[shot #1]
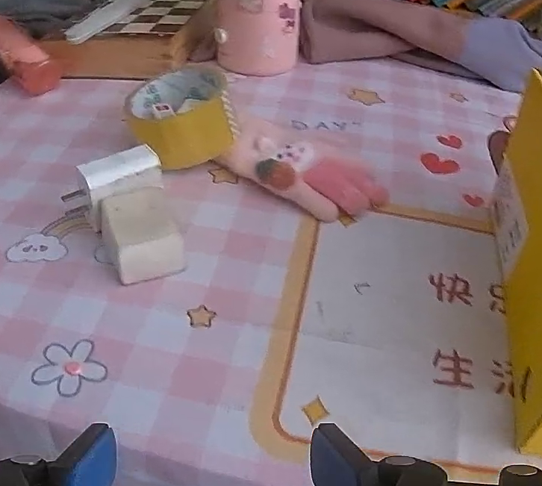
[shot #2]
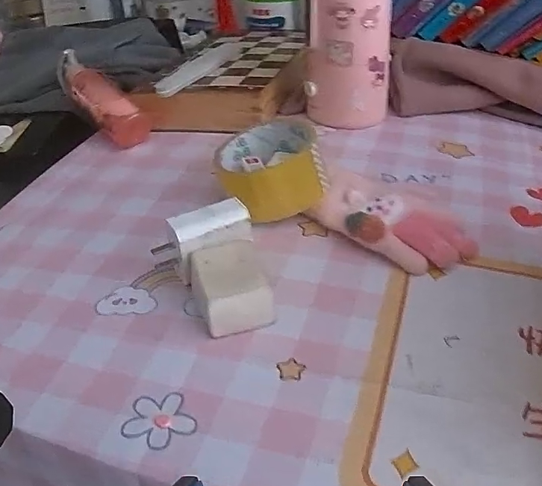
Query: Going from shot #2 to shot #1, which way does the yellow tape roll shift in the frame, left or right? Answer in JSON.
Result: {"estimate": "left"}
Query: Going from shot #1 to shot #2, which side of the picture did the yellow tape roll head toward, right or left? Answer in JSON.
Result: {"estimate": "right"}
